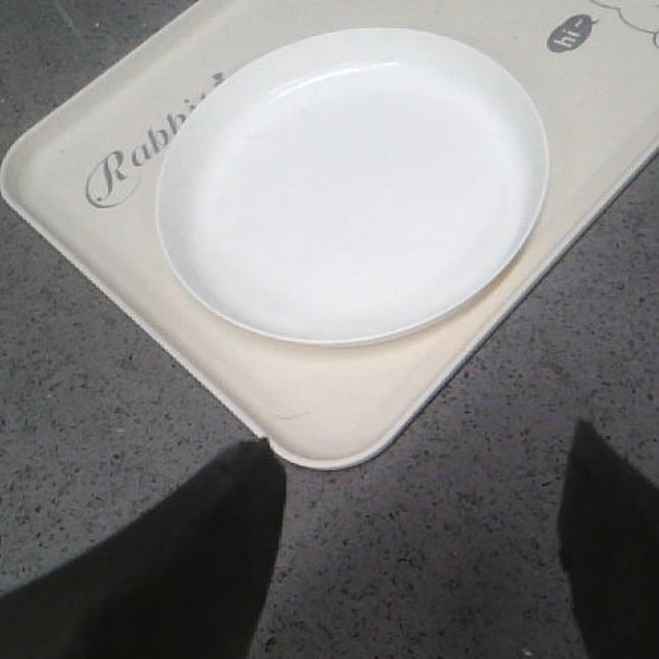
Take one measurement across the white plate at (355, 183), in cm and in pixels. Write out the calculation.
Actual size ~ 18.4 cm
Edges: (159, 186), (545, 186)
Size in the image = 545 - 159 = 386 px
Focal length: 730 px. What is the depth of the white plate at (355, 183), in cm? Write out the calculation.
Depth = focal length * actual size / size in the image = 730 * 18.4 / 386 = 34.8 cm
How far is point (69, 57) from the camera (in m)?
0.44
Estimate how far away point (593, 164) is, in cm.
35.2
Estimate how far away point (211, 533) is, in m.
0.09
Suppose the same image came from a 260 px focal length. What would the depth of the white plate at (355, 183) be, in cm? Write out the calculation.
Depth = focal length * actual size / size in the image = 260 * 18.4 / 386 = 12.4 cm
